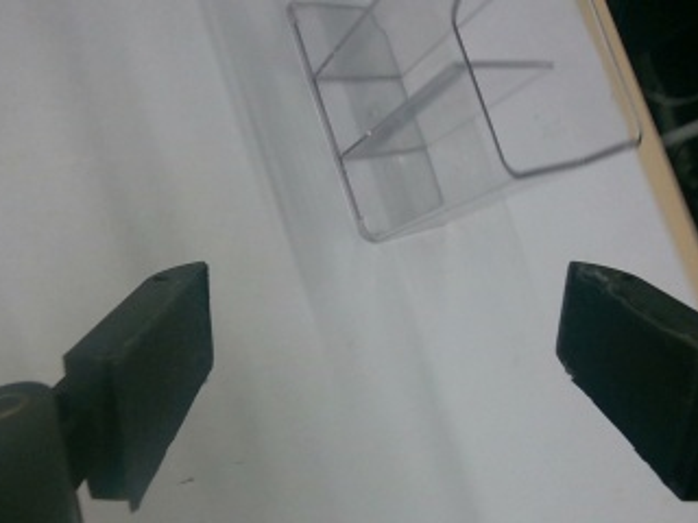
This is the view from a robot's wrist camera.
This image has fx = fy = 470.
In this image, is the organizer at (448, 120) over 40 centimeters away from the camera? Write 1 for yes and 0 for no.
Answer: 0
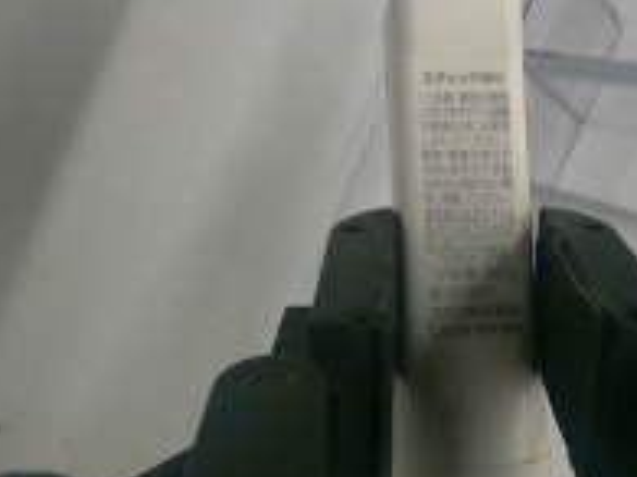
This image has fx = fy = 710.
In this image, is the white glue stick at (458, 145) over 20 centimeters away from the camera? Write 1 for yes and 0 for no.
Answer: 0
